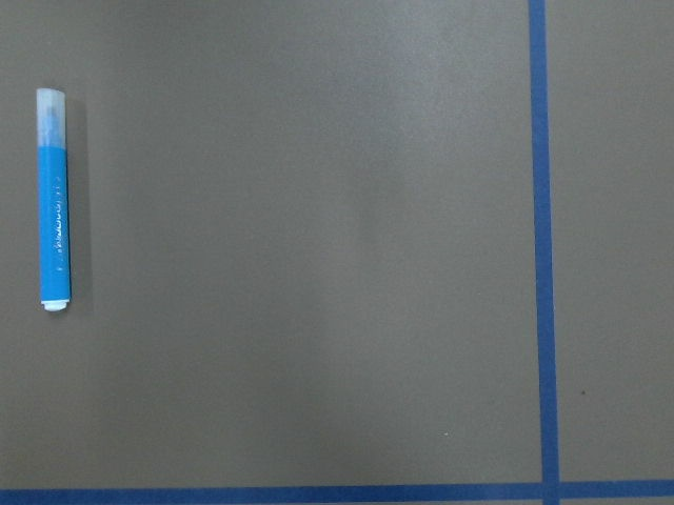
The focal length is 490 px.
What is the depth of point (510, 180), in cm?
29.6
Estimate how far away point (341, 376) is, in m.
0.294
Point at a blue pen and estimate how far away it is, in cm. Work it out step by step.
Location: (53, 174)
Endpoints: (49, 89), (56, 310)
Apparent size = sqrt((56 - 49)^2 + (310 - 89)^2) = 221 px
Physical size: about 13.4 cm
Distance = focal length * physical size / apparent size = 490 * 13.4 / 221 = 29.7 cm
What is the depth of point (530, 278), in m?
0.294
